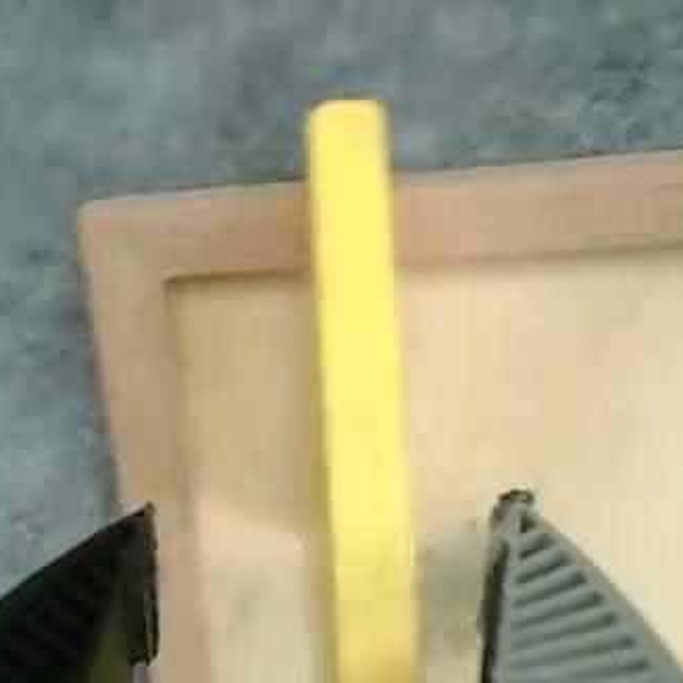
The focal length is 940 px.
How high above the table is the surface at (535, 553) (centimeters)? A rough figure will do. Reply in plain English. The surface at (535, 553) is 3 centimetres above the table.
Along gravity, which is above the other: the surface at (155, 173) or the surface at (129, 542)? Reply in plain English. The one that's higher is the surface at (129, 542).
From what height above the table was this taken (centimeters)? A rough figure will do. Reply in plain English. The camera is 13 centimetres above the table.
